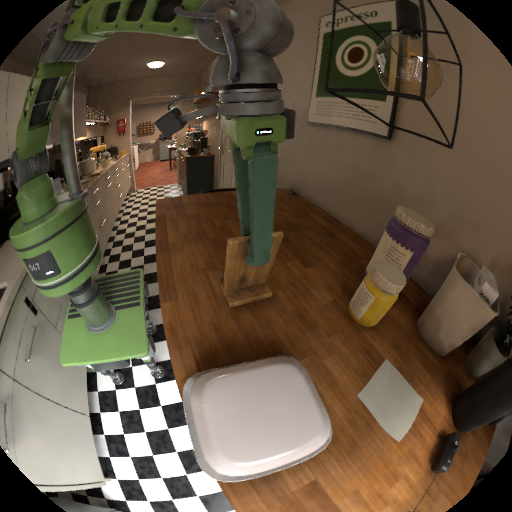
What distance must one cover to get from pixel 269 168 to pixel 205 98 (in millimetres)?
3223

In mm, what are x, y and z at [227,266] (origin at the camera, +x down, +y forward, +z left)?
(18, 335, 50)

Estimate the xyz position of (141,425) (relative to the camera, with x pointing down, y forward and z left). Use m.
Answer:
(1.010, 0.676, 0.682)

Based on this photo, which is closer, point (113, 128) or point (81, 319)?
point (81, 319)

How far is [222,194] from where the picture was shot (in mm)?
930

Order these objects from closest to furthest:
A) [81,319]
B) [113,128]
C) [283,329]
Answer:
1. [283,329]
2. [81,319]
3. [113,128]

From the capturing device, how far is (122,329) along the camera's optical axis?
2.307 ft

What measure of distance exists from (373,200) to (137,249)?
2297 millimetres

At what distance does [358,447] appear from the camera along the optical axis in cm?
16.9

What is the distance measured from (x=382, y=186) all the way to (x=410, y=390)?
67.5 cm

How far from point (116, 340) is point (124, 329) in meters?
0.070

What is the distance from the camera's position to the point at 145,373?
96.5 centimetres

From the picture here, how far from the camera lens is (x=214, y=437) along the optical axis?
0.143m

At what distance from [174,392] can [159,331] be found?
0.489 m

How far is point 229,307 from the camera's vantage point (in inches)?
15.67

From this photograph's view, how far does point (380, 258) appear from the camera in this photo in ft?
1.434

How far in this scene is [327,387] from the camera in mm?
269

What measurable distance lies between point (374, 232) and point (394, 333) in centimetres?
45.1

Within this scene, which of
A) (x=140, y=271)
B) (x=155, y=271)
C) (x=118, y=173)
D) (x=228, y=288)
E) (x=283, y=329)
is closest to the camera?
(x=283, y=329)

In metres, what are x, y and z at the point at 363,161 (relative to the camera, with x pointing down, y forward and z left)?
(-0.388, 0.638, -0.442)

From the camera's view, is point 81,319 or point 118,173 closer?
point 81,319

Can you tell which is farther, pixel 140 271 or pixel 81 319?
pixel 140 271

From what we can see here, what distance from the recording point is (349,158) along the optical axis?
0.696 metres
